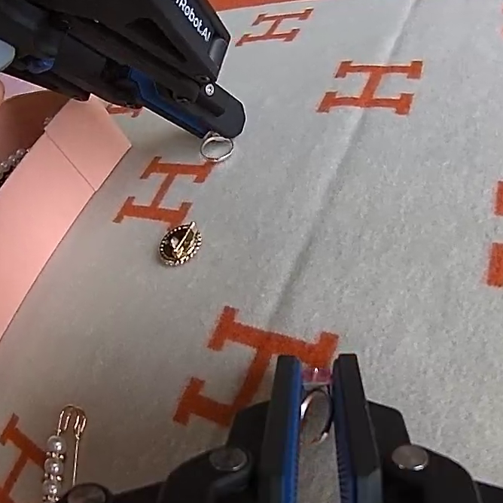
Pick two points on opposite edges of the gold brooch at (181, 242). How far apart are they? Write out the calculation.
True size ≈ 2.0 cm
Endpoints: (162, 262), (196, 228)
Apparent size = √((196 - 162)² + (262 - 228)²) = 48 px
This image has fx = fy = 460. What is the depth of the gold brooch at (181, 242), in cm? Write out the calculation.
Depth = focal length × true size / apparent size = 460 × 2.0 / 48 = 19.2 cm
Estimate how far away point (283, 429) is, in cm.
9.0
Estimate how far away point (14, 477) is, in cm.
14.4
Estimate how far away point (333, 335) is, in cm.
14.4
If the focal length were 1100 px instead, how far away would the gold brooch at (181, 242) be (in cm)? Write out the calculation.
Depth = focal length × true size / apparent size = 1100 × 2.0 / 48 = 45.8 cm
